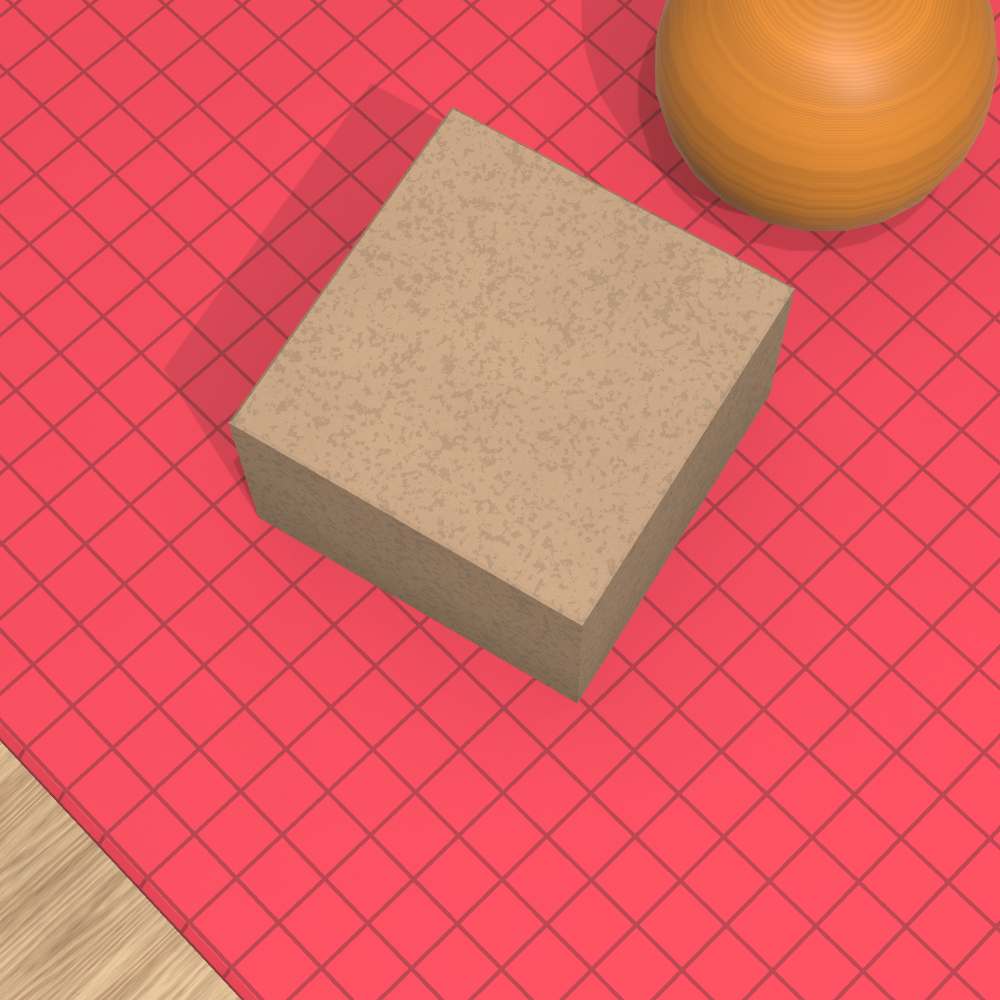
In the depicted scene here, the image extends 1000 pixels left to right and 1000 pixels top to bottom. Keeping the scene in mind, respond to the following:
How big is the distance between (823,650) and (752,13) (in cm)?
14.9

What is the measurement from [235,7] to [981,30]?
0.649 ft

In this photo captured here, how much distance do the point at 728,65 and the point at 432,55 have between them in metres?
0.105

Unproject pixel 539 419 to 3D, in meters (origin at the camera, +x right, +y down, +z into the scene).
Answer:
(0.009, -0.017, 0.501)

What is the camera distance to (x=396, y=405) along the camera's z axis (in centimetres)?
50.2

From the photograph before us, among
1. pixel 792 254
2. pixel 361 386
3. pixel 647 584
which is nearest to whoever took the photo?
pixel 361 386

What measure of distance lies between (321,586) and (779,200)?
14.2 cm

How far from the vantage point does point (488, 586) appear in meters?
0.498

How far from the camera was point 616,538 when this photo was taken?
490 millimetres

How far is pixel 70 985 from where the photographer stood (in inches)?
57.02

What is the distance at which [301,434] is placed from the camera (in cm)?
50.0

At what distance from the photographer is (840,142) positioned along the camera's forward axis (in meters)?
0.525

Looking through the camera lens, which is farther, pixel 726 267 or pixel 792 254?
pixel 792 254

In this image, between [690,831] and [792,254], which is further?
[792,254]

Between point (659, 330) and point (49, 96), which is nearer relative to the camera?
point (659, 330)

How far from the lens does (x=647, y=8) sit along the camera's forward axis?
608 mm

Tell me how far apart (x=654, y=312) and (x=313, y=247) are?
11.2 centimetres

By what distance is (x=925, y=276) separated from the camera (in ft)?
1.897

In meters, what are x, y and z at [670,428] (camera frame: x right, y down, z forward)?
(0.037, -0.015, 0.499)

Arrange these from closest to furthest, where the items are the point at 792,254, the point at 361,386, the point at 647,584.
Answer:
the point at 361,386 < the point at 647,584 < the point at 792,254

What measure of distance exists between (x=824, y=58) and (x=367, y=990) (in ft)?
0.765

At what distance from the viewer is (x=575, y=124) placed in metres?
0.595

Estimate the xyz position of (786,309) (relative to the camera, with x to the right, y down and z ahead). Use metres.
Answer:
(0.064, -0.043, 0.517)
